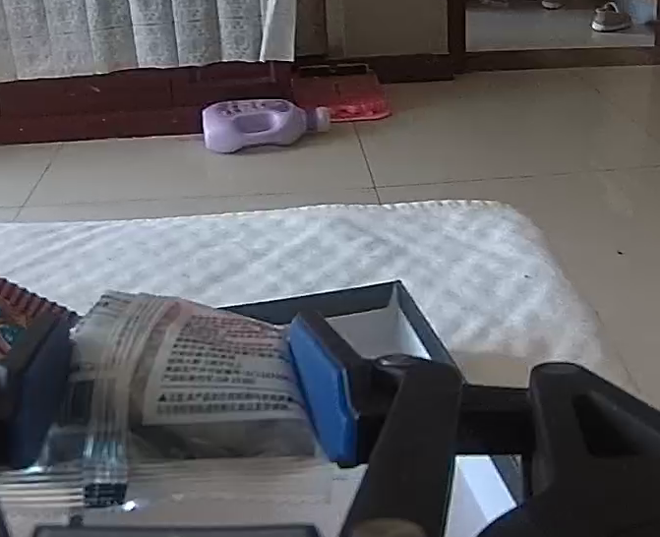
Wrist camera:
Question: Quick one: how much further out is the spot at pixel (331, 75) than the spot at pixel (587, 266)? Answer in feet.
Answer: ~2.7 feet

Question: For the spot at pixel (568, 68) and the spot at pixel (279, 76), how much farther from the camera is the first? Answer in feet.
Answer: ~1.7 feet

Question: Need to know the nearer one: the spot at pixel (394, 495) or the spot at pixel (588, 272).
Answer: the spot at pixel (394, 495)

Question: What's the 3D distance the spot at pixel (587, 266) to the spot at pixel (620, 77)? Answer in feet.
Answer: ~4.0 feet

Question: the camera and the spot at pixel (620, 77) more than 20 feet apart? Yes or no?
Answer: no

